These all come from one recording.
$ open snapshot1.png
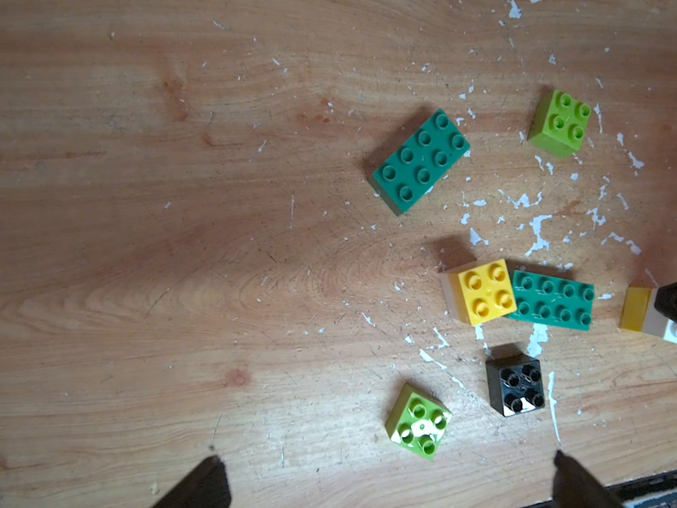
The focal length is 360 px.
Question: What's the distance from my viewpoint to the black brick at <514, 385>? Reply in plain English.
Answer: The distance between the camera and the black brick at <514, 385> comes out to 22.7 cm.

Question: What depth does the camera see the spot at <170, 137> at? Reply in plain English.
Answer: From the look of it, the spot at <170, 137> is 24.4 cm from the camera.

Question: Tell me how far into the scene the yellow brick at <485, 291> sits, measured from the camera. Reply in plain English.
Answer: The range from the camera to the yellow brick at <485, 291> is 21.2 cm.

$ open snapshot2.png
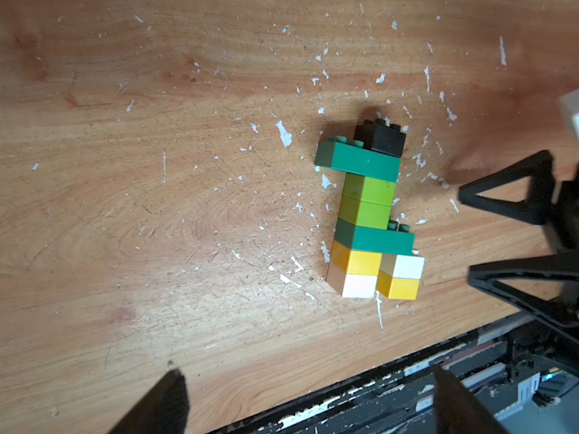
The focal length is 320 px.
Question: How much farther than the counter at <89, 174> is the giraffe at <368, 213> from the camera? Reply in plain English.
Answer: Compared with the counter at <89, 174>, the giraffe at <368, 213> is farther from the lens by 4.6 cm.

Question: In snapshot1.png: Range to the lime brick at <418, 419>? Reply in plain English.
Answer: Measured from the camera, the lime brick at <418, 419> is 22.1 cm away.

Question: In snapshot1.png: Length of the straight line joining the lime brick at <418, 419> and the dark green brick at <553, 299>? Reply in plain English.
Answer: The direct distance between the lime brick at <418, 419> and the dark green brick at <553, 299> works out to 12.0 cm.

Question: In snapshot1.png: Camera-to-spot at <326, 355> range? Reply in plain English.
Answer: Seen from the camera, the spot at <326, 355> lies at a depth of 24.4 cm.

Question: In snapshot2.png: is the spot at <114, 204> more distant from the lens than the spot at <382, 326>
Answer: No

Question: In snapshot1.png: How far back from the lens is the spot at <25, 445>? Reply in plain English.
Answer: In camera coordinates, the spot at <25, 445> has a depth of 23.1 cm.

